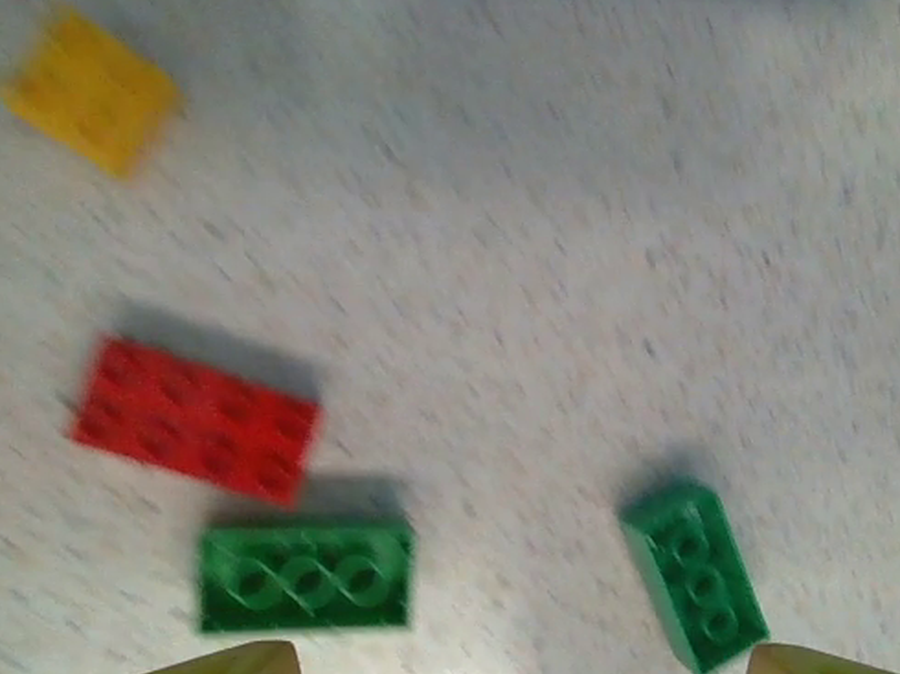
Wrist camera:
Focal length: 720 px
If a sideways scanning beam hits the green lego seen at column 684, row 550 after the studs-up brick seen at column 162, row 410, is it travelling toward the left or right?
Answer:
right
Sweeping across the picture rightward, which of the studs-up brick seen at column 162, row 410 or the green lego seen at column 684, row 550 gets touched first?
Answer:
the studs-up brick
